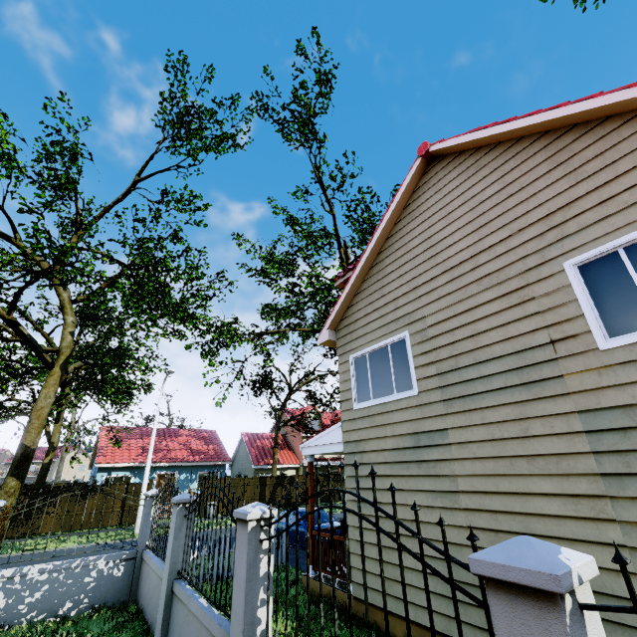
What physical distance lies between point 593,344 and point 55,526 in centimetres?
2670

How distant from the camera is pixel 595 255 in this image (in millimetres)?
4508

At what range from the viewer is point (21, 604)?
22.5ft

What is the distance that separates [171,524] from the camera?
634 centimetres

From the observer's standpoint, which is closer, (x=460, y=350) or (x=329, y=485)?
(x=329, y=485)

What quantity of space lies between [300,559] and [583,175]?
13.4 meters

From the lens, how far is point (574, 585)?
1420 millimetres

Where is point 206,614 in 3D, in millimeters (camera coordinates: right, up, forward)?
(-1553, -4107, 4418)

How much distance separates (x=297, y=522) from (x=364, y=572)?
1.02m

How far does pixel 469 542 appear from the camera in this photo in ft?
16.5

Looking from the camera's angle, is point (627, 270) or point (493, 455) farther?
point (493, 455)

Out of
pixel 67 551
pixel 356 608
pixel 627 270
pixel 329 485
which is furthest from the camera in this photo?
pixel 67 551

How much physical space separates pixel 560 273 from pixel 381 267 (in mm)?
3995

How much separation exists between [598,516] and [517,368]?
6.57ft

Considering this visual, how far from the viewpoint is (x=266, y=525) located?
3.78 metres

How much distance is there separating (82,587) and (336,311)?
9.03 m

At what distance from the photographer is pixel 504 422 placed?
197 inches

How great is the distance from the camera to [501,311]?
5.44 m

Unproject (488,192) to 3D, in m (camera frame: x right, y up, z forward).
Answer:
(3.27, 2.42, 6.13)

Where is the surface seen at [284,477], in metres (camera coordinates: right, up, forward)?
(-2.97, -13.71, 27.52)

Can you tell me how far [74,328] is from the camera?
11.8m

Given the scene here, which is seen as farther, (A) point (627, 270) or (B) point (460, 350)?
(B) point (460, 350)

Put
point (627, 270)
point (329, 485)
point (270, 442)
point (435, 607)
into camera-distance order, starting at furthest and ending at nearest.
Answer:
1. point (270, 442)
2. point (435, 607)
3. point (627, 270)
4. point (329, 485)
